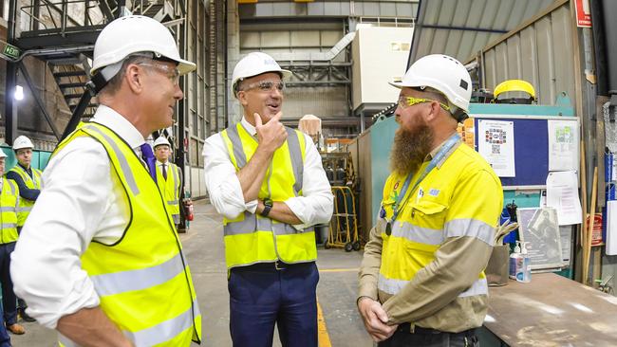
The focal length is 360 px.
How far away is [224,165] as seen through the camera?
185cm

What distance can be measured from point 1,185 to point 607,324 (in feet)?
18.1

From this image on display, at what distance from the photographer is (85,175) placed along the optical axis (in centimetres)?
97

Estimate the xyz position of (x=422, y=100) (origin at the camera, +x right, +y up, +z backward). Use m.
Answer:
(0.55, 0.35, -1.71)

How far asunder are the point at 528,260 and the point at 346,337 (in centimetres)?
182

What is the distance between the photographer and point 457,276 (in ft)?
4.56

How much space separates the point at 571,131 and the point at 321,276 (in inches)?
152

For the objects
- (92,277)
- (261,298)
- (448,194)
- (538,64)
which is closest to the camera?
(92,277)

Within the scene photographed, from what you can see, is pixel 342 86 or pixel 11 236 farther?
pixel 342 86

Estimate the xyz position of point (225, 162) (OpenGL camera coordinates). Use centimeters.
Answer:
(-44, 6, -188)

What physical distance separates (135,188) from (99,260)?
234 mm

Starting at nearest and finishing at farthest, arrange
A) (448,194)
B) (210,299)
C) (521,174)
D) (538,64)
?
(448,194) < (521,174) < (538,64) < (210,299)

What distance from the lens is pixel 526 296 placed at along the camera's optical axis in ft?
7.59

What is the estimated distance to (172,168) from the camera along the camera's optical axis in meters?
7.34

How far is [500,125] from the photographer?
2855mm

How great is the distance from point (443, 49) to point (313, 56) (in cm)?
1372

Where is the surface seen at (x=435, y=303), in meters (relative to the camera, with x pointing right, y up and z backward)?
(0.50, -0.52, -1.42)

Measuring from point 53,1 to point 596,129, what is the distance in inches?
447

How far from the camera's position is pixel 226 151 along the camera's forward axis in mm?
1937

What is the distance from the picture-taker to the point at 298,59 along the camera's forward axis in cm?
1962

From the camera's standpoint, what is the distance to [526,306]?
214 cm

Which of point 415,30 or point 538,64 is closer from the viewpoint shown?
point 538,64

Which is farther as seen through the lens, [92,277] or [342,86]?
[342,86]
